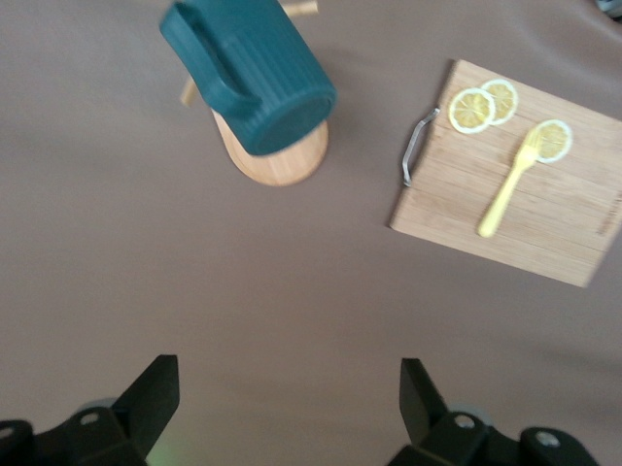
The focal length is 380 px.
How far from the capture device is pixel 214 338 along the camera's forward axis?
1.962 feet

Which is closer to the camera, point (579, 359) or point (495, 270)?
point (495, 270)

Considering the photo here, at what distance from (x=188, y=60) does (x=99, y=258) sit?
1.414 feet

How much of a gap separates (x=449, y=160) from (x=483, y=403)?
1.448ft

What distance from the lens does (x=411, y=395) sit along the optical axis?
13.2 cm

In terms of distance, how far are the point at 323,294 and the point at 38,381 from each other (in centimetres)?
48.4

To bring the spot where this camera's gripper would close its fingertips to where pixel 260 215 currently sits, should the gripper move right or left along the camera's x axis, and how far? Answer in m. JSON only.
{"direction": "left", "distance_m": 0.066}

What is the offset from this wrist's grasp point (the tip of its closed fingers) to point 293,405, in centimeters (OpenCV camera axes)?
(-2.4, 22.7, 48.0)

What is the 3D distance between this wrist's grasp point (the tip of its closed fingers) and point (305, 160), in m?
0.39

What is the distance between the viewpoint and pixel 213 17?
224mm

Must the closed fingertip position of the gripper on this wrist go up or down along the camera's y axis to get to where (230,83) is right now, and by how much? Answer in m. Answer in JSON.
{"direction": "up", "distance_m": 0.152}

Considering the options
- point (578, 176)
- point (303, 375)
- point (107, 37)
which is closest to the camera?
point (107, 37)

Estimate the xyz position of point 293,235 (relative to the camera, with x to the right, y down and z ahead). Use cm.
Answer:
(-2.9, -0.3, 55.4)

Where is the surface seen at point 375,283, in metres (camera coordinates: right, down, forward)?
(0.095, 0.072, 0.583)

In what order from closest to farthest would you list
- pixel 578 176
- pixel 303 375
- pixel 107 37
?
pixel 107 37
pixel 578 176
pixel 303 375

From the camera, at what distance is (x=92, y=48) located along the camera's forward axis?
1.533 ft

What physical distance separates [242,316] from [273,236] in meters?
0.14

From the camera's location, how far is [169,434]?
2.135ft

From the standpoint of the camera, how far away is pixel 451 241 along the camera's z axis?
1.820 feet

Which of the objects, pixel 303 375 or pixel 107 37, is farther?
pixel 303 375

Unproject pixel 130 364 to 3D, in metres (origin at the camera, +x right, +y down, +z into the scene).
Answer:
(-0.296, 0.206, 0.605)

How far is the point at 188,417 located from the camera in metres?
0.64

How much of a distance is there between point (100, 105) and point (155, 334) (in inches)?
13.50

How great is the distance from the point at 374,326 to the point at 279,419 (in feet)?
0.79

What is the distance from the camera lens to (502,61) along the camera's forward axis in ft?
1.62

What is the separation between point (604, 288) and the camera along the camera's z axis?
60.5 cm
